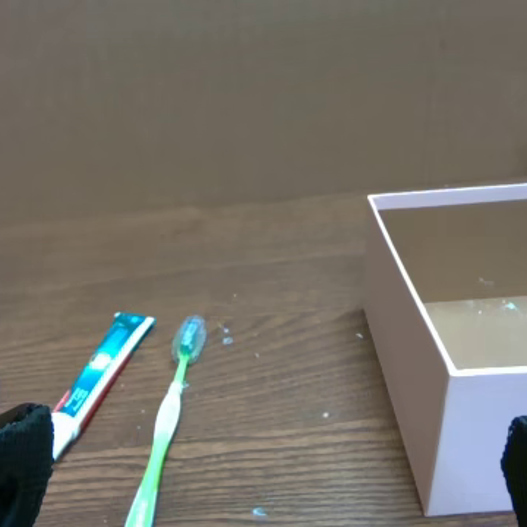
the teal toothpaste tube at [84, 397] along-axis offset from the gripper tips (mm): 169
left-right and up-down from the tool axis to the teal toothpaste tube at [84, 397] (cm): 12.5 left / 14.2 down
